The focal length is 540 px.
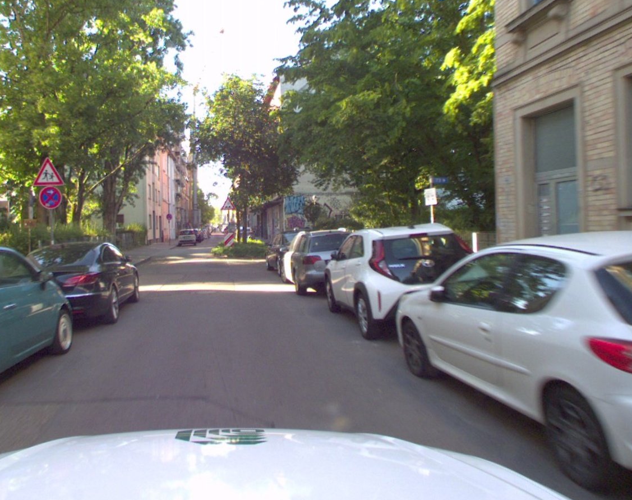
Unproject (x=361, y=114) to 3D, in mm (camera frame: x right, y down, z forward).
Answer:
(1041, -3481, 14466)

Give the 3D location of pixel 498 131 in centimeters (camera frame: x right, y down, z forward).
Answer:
(348, -237, 1173)

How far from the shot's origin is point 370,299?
7.55m

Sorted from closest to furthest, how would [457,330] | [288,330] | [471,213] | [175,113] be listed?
[457,330], [288,330], [471,213], [175,113]

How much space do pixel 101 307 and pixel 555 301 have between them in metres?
6.34

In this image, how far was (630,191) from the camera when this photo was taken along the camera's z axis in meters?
8.49

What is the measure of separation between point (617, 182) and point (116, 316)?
7839mm

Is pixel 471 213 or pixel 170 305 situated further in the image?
pixel 471 213

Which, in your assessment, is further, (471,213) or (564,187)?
(471,213)

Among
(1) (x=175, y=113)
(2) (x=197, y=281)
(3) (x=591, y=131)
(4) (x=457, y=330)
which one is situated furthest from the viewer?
(1) (x=175, y=113)

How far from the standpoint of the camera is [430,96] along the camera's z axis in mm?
17907

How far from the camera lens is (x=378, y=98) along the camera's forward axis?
1592 cm

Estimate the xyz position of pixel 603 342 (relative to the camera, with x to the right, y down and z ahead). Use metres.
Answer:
(1.54, 0.50, 3.45)

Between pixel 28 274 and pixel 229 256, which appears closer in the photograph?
pixel 28 274

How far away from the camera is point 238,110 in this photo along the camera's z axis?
27189mm

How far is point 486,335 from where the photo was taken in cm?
449

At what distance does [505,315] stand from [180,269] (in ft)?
56.9

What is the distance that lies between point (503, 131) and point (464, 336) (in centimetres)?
767

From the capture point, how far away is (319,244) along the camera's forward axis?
1247 centimetres

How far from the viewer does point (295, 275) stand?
42.5ft

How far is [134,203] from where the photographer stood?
3785 centimetres

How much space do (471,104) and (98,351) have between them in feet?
41.1

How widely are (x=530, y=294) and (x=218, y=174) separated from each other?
29.6m
